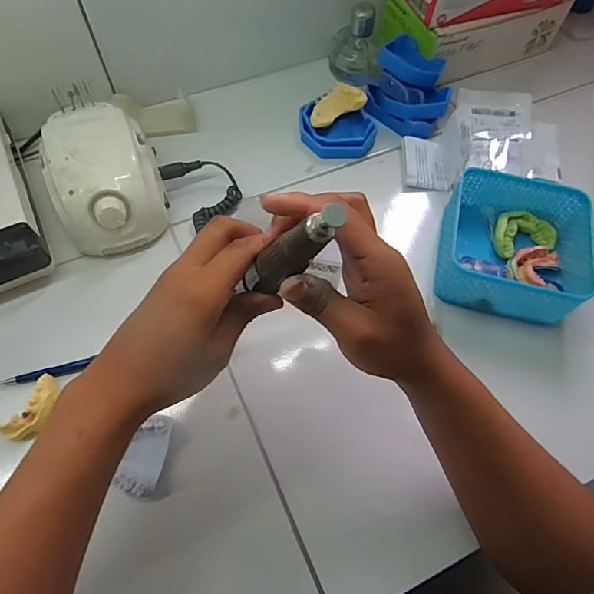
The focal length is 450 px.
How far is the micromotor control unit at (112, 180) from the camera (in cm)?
46.1
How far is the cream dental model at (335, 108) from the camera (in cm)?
54.4
